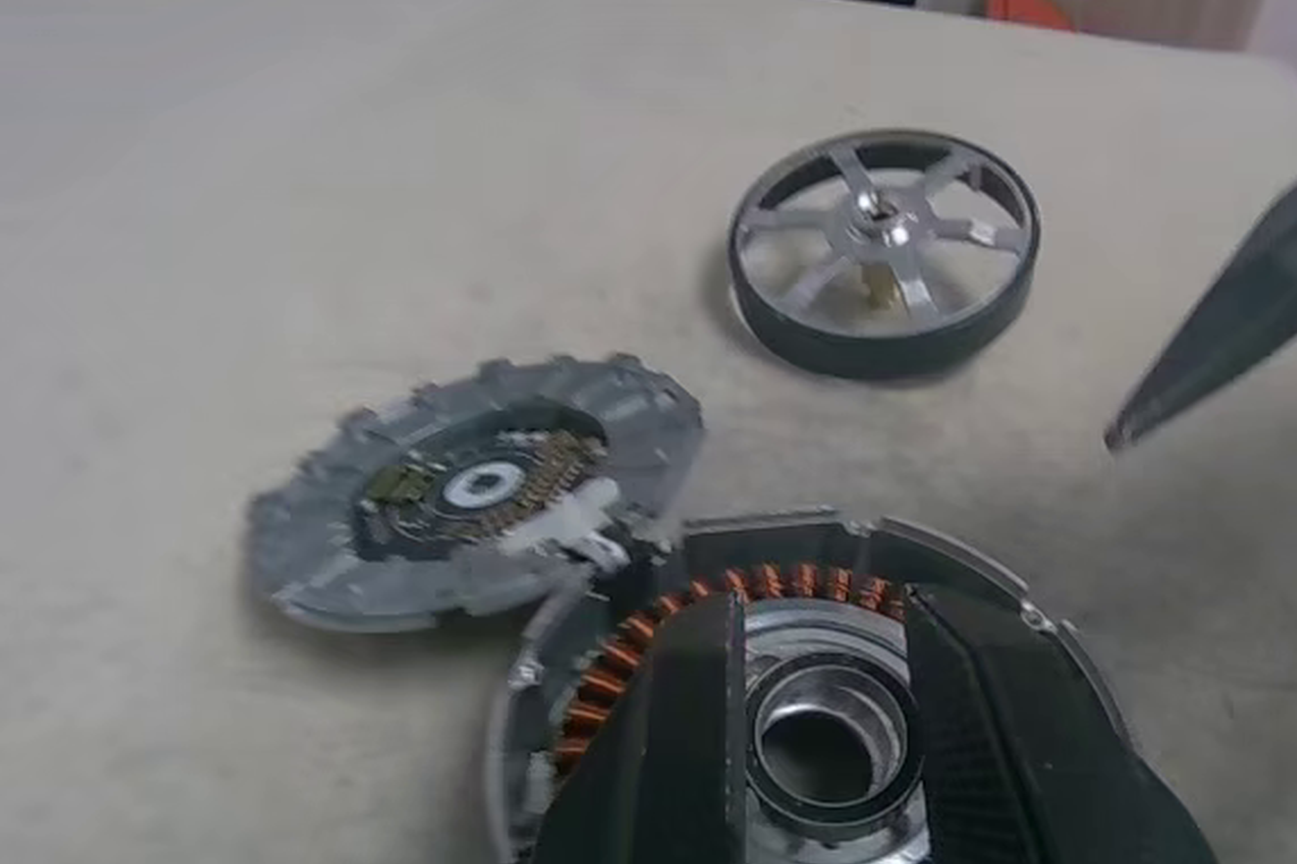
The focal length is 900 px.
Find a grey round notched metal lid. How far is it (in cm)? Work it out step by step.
Location: (495, 486)
Opposite edges: (251, 574), (699, 414)
Size in pixels = sqrt((699 - 251)^2 + (574 - 414)^2) = 476 px
True size ≈ 8.5 cm
Depth = focal length * true size / size in pixels = 900 * 8.5 / 476 = 16.1 cm
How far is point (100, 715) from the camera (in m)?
0.143
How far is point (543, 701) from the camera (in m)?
0.132
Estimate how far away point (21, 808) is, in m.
0.131
